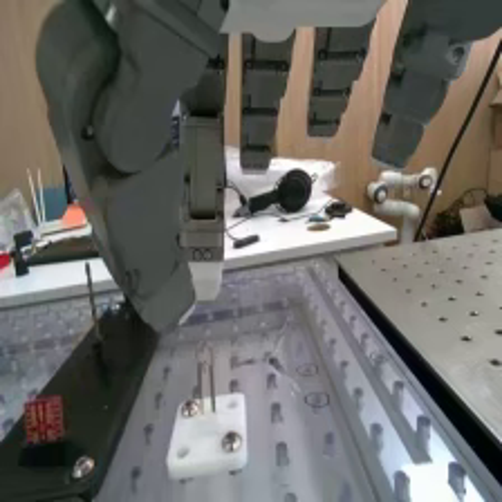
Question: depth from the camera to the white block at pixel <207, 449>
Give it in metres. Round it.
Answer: 0.15 metres

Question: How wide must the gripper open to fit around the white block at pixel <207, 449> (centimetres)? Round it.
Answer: 4 centimetres

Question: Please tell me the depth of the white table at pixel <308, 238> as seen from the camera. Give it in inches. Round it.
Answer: 28 inches

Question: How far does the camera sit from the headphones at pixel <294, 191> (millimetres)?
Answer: 949 millimetres

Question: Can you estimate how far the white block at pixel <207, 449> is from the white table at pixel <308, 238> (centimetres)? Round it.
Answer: 59 centimetres

